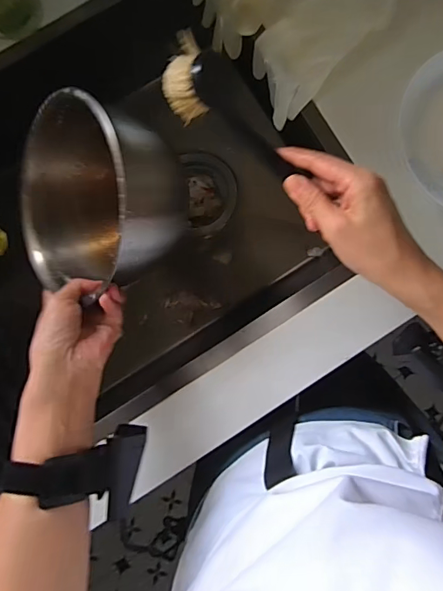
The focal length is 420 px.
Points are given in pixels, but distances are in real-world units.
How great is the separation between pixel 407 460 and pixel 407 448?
0.013 m

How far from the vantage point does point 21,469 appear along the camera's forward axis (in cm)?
40.9

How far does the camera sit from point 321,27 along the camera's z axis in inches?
16.43

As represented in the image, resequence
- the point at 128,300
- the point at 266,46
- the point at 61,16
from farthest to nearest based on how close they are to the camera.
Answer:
1. the point at 128,300
2. the point at 61,16
3. the point at 266,46

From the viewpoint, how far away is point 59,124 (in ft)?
1.540

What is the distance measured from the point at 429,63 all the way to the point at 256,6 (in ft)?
0.709

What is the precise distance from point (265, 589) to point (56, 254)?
0.388 meters

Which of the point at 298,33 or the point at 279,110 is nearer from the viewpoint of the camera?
the point at 298,33

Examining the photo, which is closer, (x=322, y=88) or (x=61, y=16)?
(x=322, y=88)

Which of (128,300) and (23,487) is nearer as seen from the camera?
(23,487)

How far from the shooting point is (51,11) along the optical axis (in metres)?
0.483

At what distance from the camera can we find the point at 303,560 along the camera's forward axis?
0.990 feet

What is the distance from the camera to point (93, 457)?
0.425 m

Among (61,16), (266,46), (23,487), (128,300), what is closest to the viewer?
(23,487)

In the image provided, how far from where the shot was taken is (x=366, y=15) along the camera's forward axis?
40.8cm

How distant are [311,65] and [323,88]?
0.100 feet

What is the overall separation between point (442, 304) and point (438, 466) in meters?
0.236

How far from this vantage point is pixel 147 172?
388mm

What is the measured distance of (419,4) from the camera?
38.9 centimetres

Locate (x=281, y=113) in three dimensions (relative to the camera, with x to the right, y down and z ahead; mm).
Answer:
(74, -229, 482)

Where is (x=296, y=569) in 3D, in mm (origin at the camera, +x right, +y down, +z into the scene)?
(52, 162, 299)

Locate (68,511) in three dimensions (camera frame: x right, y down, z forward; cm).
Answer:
(-11.5, 16.2, 41.0)

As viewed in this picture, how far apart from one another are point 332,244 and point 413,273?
0.061m
